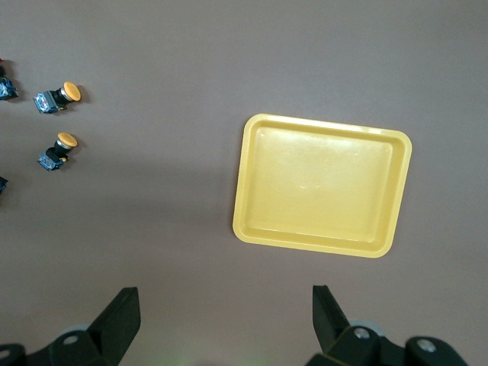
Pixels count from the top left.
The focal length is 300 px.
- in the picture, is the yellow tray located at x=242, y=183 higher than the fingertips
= yes
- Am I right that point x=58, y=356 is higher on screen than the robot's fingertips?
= no
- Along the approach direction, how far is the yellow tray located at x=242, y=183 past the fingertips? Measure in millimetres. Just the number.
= 436
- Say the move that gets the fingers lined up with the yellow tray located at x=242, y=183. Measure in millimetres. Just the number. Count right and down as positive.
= [9, -11]
